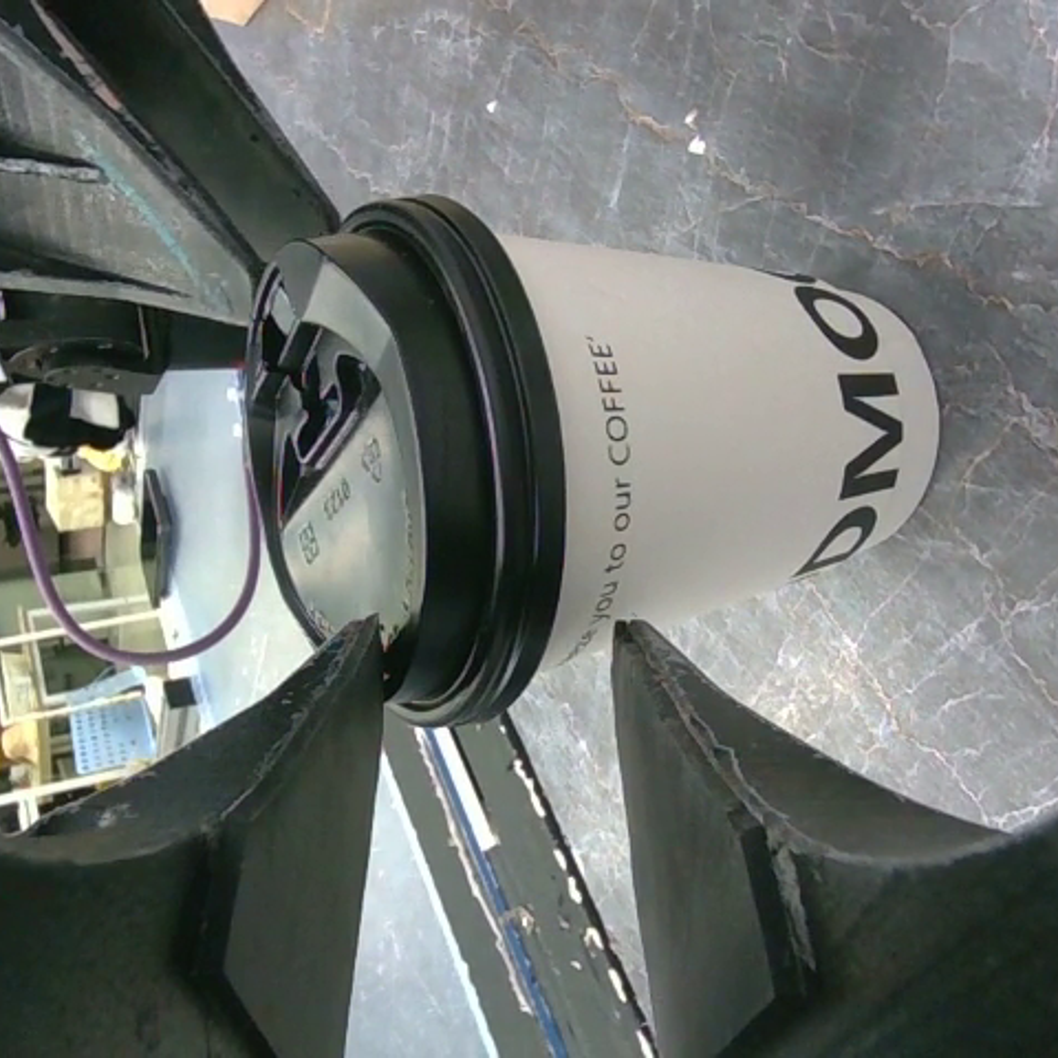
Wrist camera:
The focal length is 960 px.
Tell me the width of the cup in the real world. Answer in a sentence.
The real width of the cup is roughly 6.6 cm.

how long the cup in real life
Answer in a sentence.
The real-world length of the cup comes to approximately 11.8 cm.

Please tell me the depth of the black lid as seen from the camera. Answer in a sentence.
The estimated depth of the black lid from the camera is 12.9 cm.

